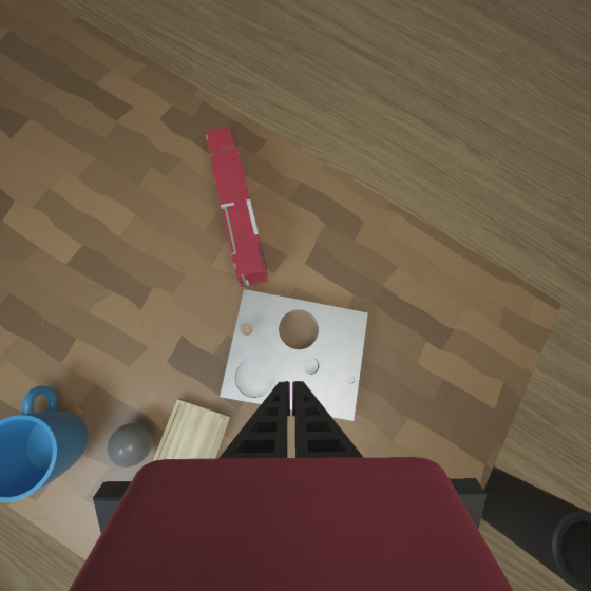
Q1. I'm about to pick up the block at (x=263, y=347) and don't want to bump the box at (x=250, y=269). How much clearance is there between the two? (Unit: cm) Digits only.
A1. 0.8

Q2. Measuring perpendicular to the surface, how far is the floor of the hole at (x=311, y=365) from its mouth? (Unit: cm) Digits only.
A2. 1.4

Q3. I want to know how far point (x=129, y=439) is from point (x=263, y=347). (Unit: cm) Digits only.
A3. 18.3

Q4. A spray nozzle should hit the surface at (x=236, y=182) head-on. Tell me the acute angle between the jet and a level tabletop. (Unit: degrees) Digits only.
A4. 90

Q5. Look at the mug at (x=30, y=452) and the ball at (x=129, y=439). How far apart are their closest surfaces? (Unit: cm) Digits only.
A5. 3.4

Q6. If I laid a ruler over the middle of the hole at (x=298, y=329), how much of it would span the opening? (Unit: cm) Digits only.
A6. 5.4

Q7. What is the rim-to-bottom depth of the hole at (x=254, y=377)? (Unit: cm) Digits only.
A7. 0.7

